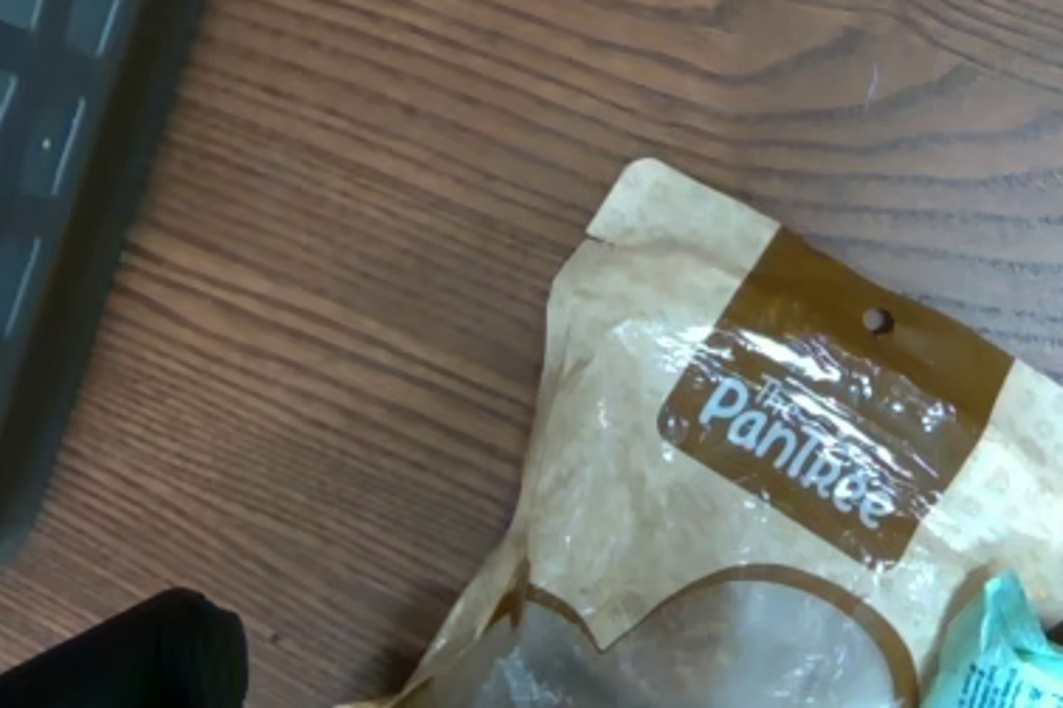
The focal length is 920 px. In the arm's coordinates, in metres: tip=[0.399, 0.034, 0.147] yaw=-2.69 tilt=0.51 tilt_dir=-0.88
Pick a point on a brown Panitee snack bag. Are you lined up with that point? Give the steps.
Brown Panitee snack bag: pixel (810, 461)
Spot straight below the gripper: (730, 482)
Error right in the image ≈ 0.019 m
Error up in the image ≈ 0.005 m
Image right, in the arm's axes = (cos(yaw), sin(yaw)) = (cos(-2.69), sin(-2.69)) = (-0.900, -0.436)
Image up, in the arm's axes = (-sin(yaw), cos(yaw)) = (0.436, -0.900)
Move = error right * image right + error up * image up = 0.019 * (-0.900, -0.436) + 0.005 * (0.436, -0.900) = (-0.015, -0.013) m
Goal = tip + move = (0.399, 0.034) + (-0.015, -0.013) = (0.384, 0.021) m
Distance to move = sqrt((-0.015)^2 + (-0.013)^2) = 0.01985 m
Lined up (within 0.02 m)? 0.01985 < 0.02, so yes
